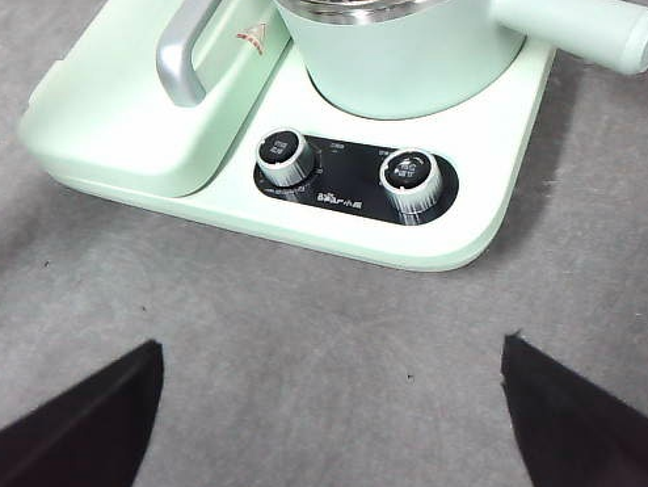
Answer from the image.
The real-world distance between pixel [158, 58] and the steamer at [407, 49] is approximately 15.7 cm.
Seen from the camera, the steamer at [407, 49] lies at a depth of 31.9 cm.
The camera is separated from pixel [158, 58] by 36.8 cm.
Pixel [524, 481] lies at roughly 30.6 cm from the camera.
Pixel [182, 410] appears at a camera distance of 38.3 cm.
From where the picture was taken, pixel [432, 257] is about 32.4 cm away.
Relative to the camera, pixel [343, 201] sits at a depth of 35.4 cm.
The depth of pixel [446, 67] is 33.4 cm.
